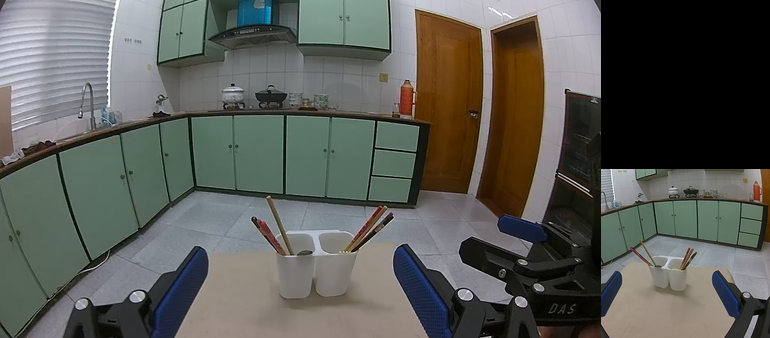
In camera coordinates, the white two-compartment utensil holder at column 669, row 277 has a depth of 0.41 m.
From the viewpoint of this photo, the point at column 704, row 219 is 1.76 m away.
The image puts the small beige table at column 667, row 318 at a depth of 0.33 m.
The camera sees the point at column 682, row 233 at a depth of 2.08 m.
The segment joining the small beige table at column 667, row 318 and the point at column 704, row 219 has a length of 1.67 m.
